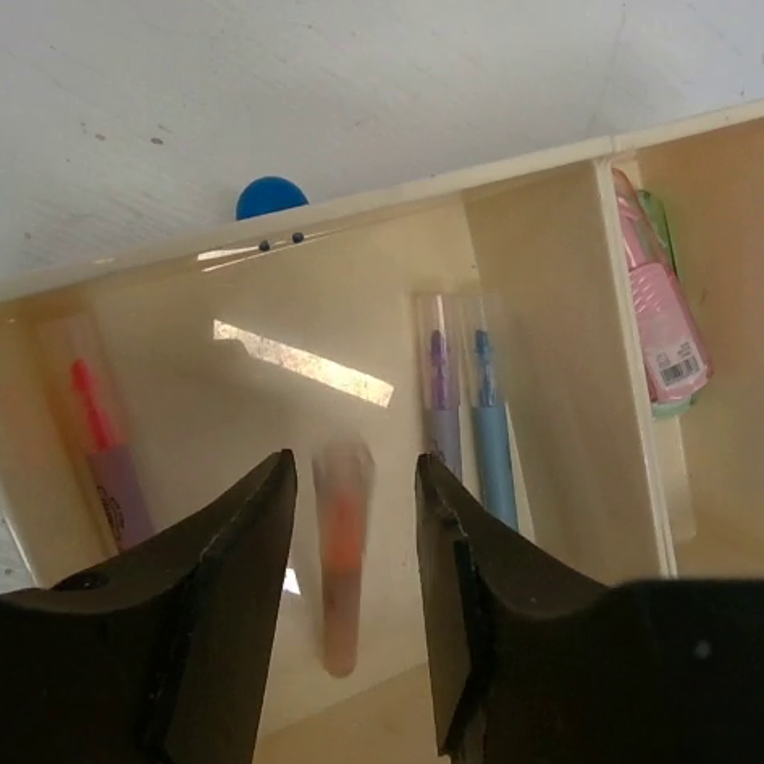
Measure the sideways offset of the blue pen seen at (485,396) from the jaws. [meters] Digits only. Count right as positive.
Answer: 0.042
